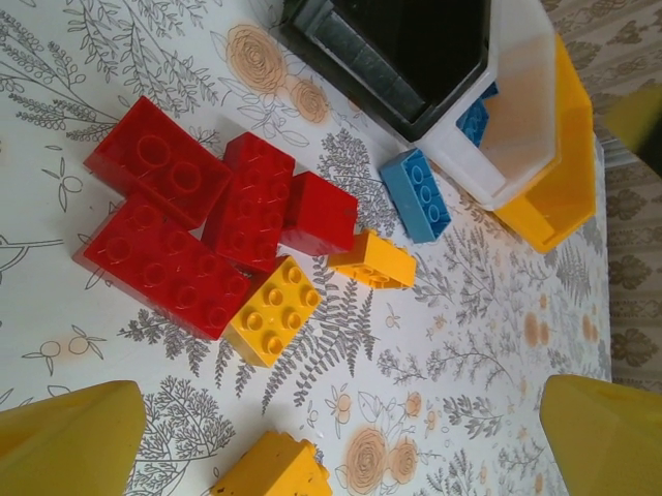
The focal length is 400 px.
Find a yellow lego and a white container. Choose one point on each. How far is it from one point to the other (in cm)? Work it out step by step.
Yellow lego: at (283, 300), depth: about 20.0 cm
White container: at (518, 147), depth: about 34.7 cm
Gap across the image: about 21.7 cm
Depth gap = 34.7 - 20.0 = 14.7 cm
Straight-line distance = sqrt(gap across the image^2 + depth gap^2) = sqrt(21.7^2 + 14.7^2) = 26.2 cm
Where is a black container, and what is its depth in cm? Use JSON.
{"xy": [435, 56], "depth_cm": 27.6}
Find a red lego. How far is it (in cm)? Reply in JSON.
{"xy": [148, 155], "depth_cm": 16.1}
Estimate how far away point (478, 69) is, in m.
0.258
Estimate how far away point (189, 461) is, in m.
0.178
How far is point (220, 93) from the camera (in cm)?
21.0
